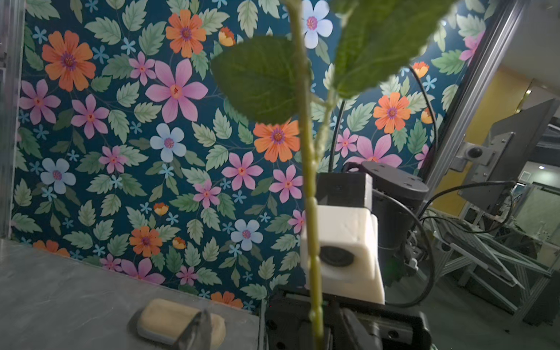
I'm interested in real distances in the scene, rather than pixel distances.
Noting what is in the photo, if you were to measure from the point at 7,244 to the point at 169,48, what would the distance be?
1.941ft

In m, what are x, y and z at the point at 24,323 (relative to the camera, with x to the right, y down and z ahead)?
(-0.473, 0.258, 0.433)

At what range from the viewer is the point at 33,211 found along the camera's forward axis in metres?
0.634

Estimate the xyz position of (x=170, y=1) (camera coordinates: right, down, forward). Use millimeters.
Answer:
(-238, -351, 538)

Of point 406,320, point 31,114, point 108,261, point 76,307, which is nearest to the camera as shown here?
point 406,320

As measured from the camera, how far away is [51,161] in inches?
23.93

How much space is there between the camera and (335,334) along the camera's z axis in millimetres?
95

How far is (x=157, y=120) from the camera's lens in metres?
0.594

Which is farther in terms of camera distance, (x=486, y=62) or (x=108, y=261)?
(x=108, y=261)

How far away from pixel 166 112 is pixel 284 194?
34.6cm

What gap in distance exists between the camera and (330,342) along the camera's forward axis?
135 millimetres

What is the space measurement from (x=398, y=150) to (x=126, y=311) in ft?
2.396

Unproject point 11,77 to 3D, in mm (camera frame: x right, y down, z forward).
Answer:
(-610, -207, 550)

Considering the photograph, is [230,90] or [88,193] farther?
[88,193]

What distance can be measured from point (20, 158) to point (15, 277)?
0.278 m

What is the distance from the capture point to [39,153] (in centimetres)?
60.3

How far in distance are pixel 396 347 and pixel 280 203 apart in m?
0.502

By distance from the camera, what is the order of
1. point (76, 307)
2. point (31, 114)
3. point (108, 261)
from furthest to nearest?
point (108, 261)
point (31, 114)
point (76, 307)

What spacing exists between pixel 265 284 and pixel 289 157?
1.169 ft

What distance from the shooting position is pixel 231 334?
1.864ft

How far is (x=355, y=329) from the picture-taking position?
8.0 centimetres

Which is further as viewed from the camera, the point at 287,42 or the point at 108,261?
the point at 108,261

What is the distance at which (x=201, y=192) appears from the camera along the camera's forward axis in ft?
2.096
